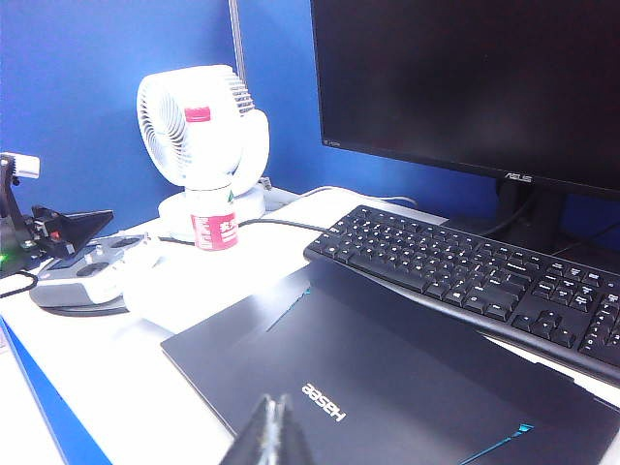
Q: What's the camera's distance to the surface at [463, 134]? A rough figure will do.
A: 53 centimetres
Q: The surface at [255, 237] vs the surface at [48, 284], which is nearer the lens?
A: The surface at [48, 284]
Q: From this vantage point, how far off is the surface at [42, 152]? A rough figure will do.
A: 69 centimetres
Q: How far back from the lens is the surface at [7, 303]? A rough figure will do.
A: 59 centimetres
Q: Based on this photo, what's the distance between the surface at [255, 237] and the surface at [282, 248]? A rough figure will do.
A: 6 centimetres
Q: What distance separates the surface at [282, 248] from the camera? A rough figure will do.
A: 67 centimetres
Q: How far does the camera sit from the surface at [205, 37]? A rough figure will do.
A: 86 centimetres
